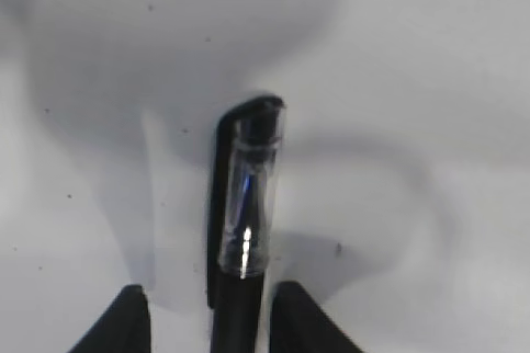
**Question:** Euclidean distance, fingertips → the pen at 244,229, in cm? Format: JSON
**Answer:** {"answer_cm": 2.6}

